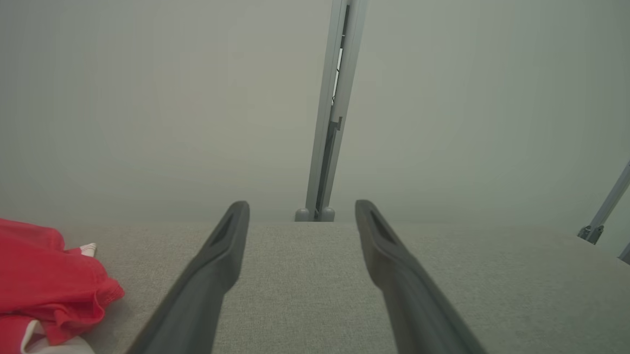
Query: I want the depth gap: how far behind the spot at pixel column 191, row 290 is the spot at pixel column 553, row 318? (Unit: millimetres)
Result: 241
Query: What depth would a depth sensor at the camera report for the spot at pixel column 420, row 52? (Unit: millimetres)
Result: 640
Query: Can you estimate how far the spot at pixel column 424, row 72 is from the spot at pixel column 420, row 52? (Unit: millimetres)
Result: 48
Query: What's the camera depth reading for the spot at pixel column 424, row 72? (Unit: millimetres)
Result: 659
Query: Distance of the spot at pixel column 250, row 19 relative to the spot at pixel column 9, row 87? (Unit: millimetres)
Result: 532
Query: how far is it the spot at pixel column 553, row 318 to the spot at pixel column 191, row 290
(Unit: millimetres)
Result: 423
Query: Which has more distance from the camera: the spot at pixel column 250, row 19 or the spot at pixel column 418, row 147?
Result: spot at pixel column 418, row 147
